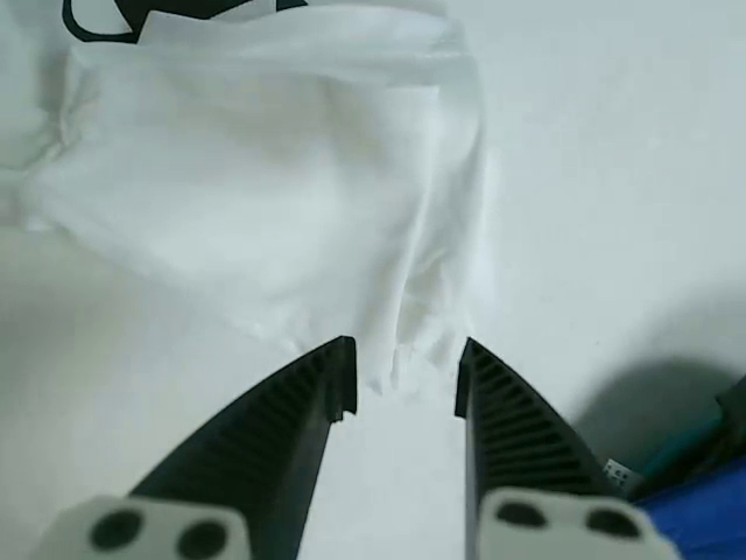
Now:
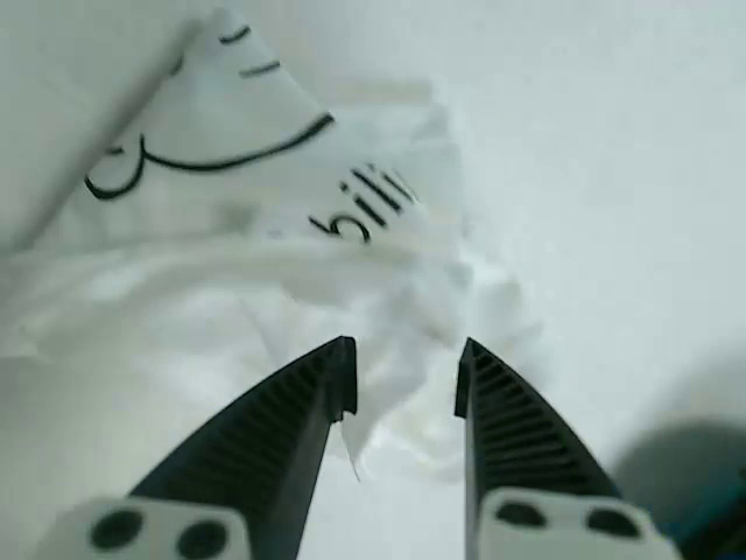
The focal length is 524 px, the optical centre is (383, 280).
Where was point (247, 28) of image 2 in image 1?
out of view
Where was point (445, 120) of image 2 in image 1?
[460, 38]
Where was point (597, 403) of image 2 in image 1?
[581, 333]
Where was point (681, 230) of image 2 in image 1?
[672, 171]
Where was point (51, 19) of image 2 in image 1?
out of view
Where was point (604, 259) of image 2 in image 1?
[599, 192]
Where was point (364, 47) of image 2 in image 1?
out of view
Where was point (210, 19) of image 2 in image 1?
out of view
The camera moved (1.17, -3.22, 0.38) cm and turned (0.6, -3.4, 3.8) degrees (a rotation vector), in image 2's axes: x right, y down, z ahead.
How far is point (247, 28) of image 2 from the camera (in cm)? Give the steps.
In image 1: out of view, so can't triangulate
Depth ≈ 18.1 cm
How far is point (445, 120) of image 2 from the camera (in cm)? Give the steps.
In image 1: (460, 38)
Lens distortion: small
Corrected for the turn = (460, 38) rotated by (-0.6, 3.4, -3.8) degrees = (475, 37)
Shift in y = 37 - 120 = -83 px
Pixels from centre = 37 - 280 = -243 px
Depth = (focal length * move down - pixels from centre * move ahead) / shift = (524 * (-3.22) - (-243) * 0.38) / (-83) = (-1687.28 - (-92.34)) / (-83) = -1594.94 / (-83) = 19.2 cm
